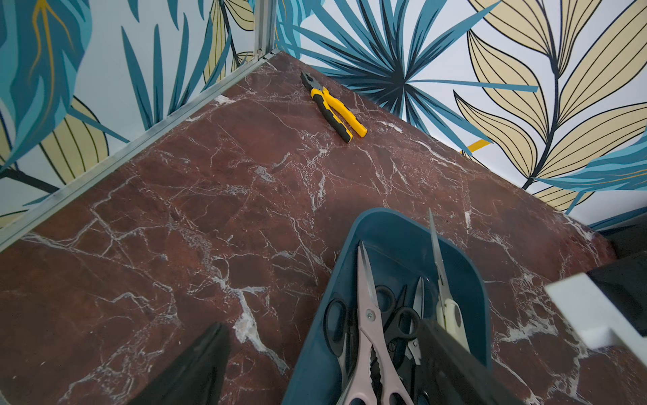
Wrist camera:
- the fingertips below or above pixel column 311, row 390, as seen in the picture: above
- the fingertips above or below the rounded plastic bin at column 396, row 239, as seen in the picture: below
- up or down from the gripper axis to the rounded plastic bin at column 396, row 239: down
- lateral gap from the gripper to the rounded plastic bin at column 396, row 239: right 9.4 cm
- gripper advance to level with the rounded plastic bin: 17.5 cm
